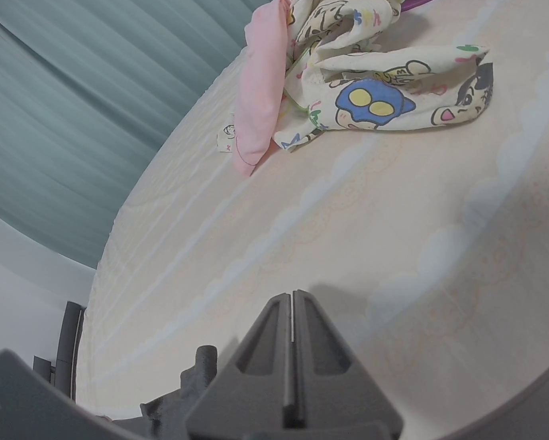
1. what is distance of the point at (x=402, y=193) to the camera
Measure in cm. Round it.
9
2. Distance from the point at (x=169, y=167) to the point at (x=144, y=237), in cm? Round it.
21
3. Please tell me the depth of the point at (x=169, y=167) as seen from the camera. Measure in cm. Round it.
51
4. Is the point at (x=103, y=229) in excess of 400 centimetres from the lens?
no
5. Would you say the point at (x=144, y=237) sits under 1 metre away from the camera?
yes
